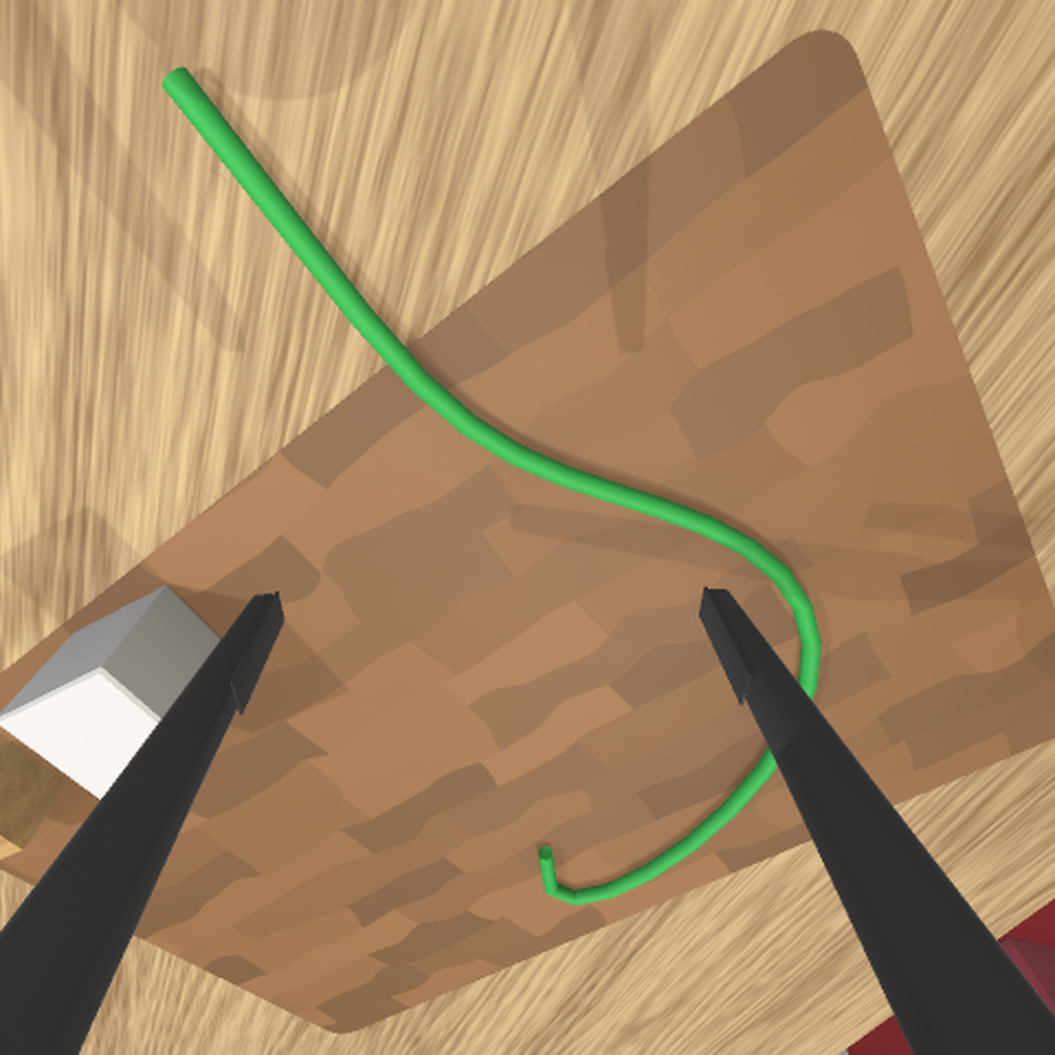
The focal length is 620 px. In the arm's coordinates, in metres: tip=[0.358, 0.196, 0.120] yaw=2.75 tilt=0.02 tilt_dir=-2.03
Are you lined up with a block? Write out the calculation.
Block: pixel (110, 689)
Where the gripper would land: (492, 490)
Error right in the picture ≈ -0.107 m
Error up in the picture ≈ -0.041 m
Picture right, in the arm's axes = (cos(yaw), sin(yaw)) = (cos(2.75), sin(2.75)) = (-0.924, 0.382)
Picture up, in the arm's axes = (-sin(yaw), cos(yaw)) = (-0.382, -0.924)
Move = error right · picture right + error up · picture up = -0.107 · (-0.924, 0.382) + (-0.041) · (-0.382, -0.924) = (0.115, -0.003) m
New position = tip + move = (0.358, 0.196) + (0.115, -0.003) = (0.473, 0.193) m
Distance to move = √(0.115² + (-0.003)²) = 0.115 m
Lined up (within 0.02 m)? 0.115 ≥ 0.02, so no
